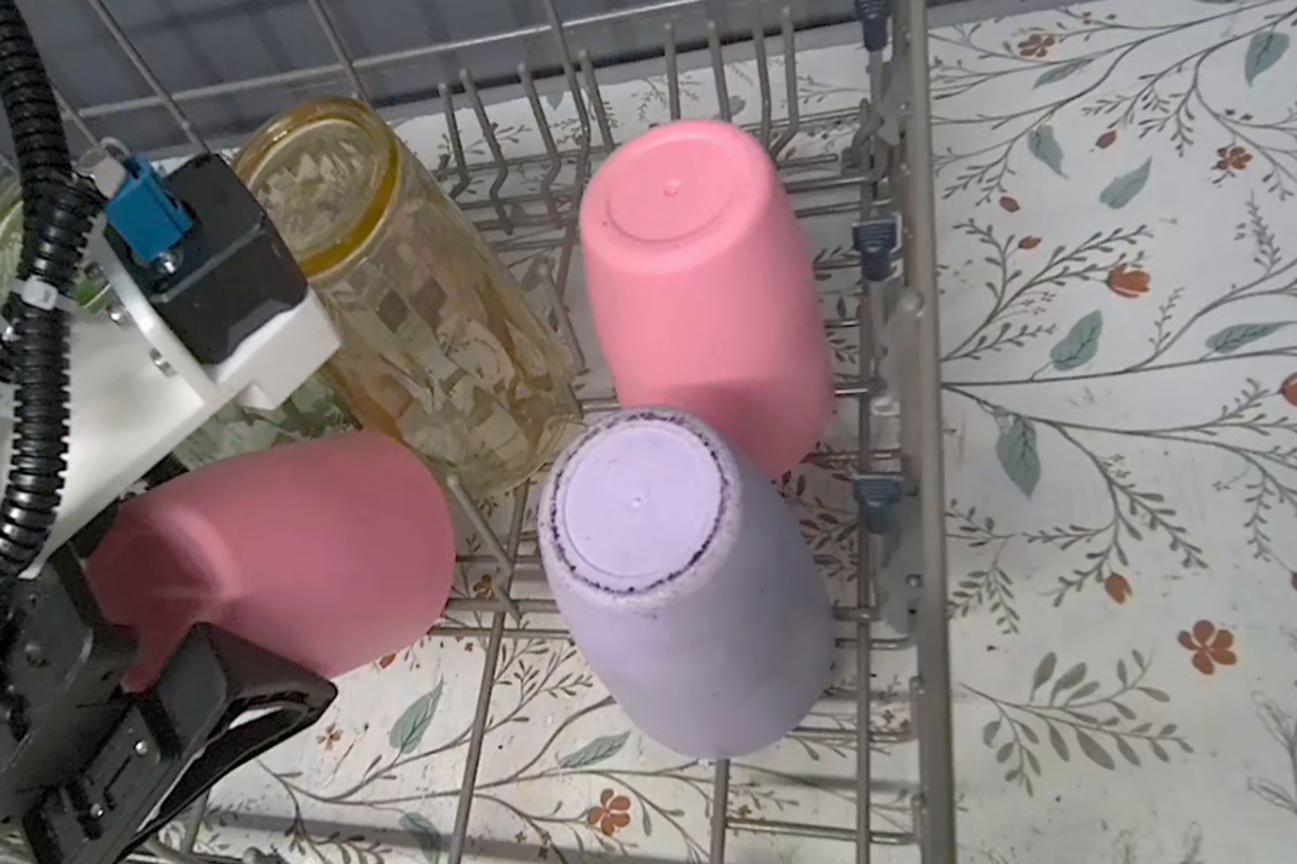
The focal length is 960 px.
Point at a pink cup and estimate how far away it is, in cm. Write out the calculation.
Pixel: (687, 218)
Endpoints: (597, 326), (813, 281)
Apparent size = √((813 − 597)² + (326 − 281)²) = 221 px
Actual size ≈ 6.7 cm
Depth = focal length × actual size ÷ apparent size = 960 × 6.7 ÷ 221 = 29.1 cm
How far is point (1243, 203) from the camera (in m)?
0.396
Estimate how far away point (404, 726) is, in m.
0.393
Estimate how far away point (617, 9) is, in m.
0.568
